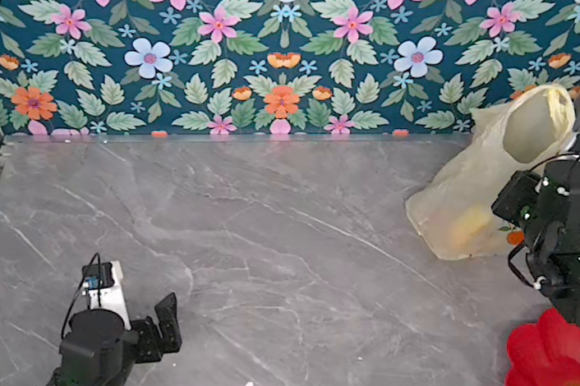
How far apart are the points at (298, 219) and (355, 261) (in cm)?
12.8
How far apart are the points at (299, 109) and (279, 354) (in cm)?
50.5
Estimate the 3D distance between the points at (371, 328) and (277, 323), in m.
0.153
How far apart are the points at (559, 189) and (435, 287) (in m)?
0.399
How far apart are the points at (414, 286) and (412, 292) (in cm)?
1.6
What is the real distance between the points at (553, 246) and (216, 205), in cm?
61.2
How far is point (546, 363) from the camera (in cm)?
93.1
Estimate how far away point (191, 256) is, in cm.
105.7
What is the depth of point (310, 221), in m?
1.101
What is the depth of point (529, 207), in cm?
75.3
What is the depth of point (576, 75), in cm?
115.4
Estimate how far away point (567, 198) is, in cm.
64.9
